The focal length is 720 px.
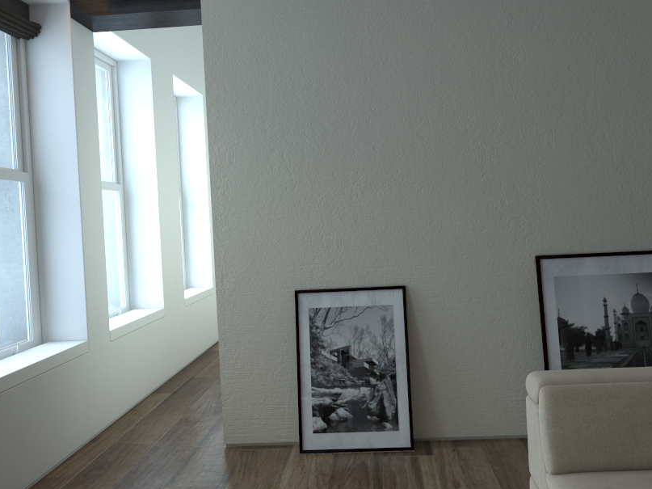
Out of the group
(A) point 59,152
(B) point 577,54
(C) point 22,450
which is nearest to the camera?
(C) point 22,450

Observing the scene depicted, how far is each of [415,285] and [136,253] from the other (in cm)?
323

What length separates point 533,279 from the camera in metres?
4.46

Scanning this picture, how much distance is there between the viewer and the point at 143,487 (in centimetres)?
398

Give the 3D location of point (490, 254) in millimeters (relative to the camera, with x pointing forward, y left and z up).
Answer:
(4470, -1025, -60)

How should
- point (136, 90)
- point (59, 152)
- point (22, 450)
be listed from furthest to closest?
point (136, 90)
point (59, 152)
point (22, 450)

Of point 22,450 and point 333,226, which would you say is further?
point 333,226

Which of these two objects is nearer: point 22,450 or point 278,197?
point 22,450

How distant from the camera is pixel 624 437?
2.82 m

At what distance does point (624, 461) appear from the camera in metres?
2.79

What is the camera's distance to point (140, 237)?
265 inches

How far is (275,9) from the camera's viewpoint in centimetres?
451

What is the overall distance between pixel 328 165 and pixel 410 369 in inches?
54.8

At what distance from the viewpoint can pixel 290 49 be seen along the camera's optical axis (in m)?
4.51

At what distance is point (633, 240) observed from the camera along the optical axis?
4.41m

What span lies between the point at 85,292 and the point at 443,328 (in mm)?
2447

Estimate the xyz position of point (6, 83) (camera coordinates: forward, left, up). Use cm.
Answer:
(474, 211, 106)

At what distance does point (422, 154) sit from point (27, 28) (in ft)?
9.03

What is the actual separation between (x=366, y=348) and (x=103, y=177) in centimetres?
317

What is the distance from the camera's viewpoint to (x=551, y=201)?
14.5 feet

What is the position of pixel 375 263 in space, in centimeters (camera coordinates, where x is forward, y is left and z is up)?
(452, -31, -12)

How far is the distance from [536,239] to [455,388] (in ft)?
3.48
